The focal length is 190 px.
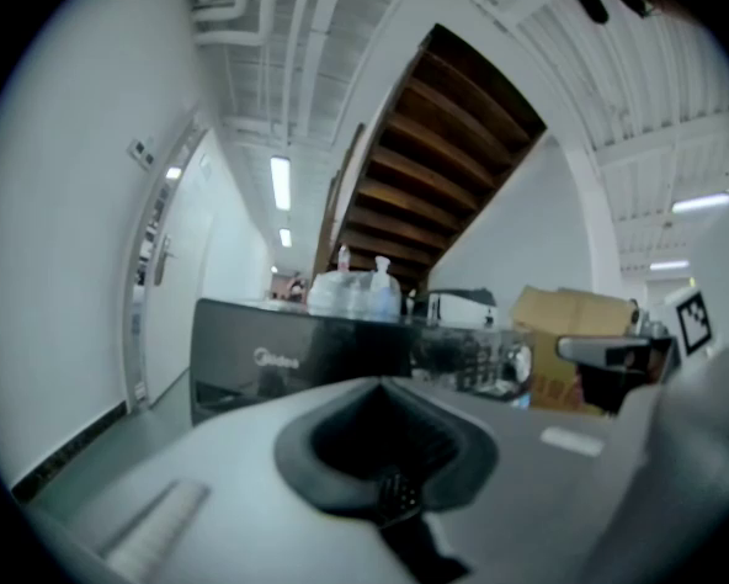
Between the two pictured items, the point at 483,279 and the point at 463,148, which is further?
the point at 483,279

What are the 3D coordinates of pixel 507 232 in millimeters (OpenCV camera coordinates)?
(1292, -541, 1352)

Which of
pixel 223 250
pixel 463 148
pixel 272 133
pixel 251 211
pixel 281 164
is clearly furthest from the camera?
pixel 251 211

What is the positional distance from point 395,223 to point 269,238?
3065 mm

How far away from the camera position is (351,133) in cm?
134.4

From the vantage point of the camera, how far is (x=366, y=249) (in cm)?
187.7

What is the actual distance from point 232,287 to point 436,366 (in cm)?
301.2

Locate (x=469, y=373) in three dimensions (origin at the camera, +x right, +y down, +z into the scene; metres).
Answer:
(0.146, 0.116, 0.224)

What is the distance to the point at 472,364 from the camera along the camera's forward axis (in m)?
0.227

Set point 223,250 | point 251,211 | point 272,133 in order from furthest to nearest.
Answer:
point 251,211, point 223,250, point 272,133

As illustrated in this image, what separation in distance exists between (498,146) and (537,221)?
0.720 m

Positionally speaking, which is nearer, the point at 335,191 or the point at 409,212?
the point at 409,212

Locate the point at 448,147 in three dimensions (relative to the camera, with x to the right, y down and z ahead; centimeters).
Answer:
(64.4, -113.6, 113.0)

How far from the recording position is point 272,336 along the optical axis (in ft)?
0.585

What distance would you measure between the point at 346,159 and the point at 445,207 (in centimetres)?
107.2

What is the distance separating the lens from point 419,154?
121.3cm

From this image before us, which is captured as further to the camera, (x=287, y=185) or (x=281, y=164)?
(x=287, y=185)

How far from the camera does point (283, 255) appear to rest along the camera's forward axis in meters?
3.862

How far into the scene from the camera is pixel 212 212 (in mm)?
1496

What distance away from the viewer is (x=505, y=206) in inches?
53.59

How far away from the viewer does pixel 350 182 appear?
1.419 metres

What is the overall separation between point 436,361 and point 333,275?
0.993 metres

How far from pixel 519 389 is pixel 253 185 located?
10.815 feet
